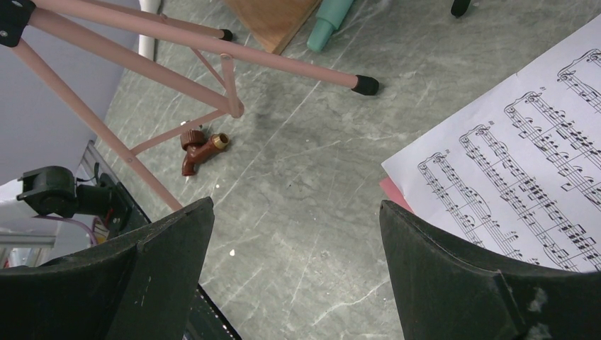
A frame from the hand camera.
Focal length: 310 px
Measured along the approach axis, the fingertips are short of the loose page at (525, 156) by 0.08 m.
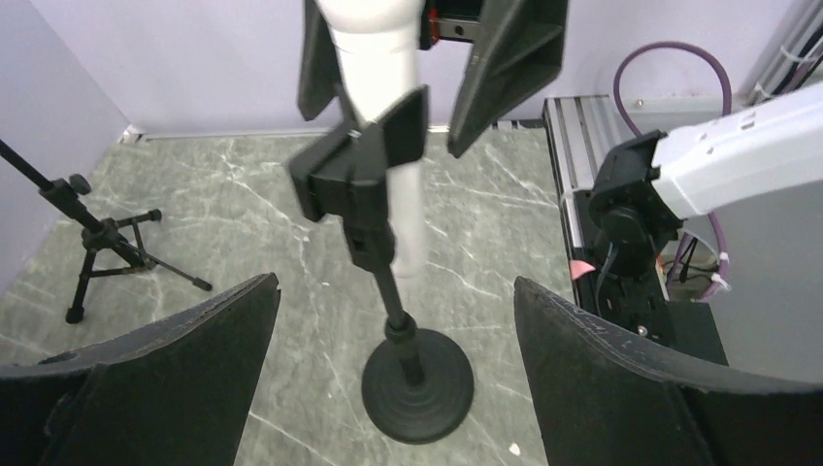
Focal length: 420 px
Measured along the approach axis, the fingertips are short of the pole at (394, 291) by 0.05 m.
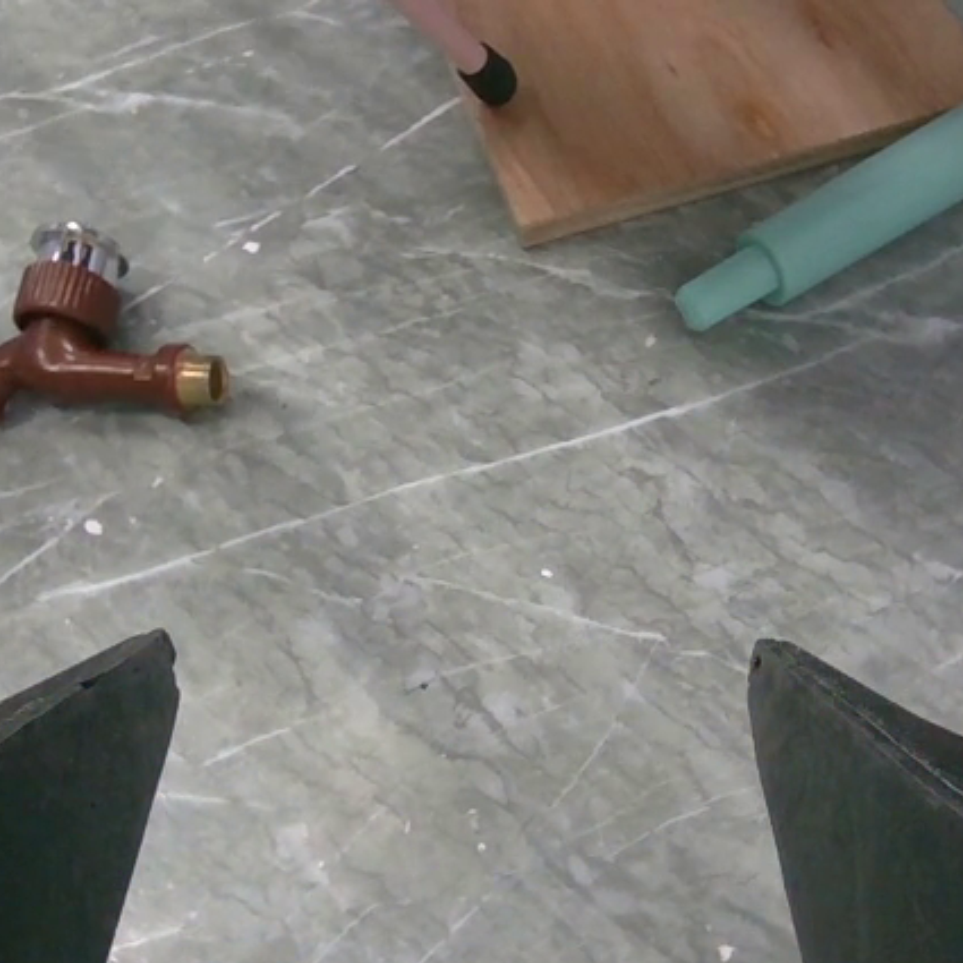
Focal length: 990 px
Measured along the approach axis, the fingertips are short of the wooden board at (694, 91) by 0.35 m.
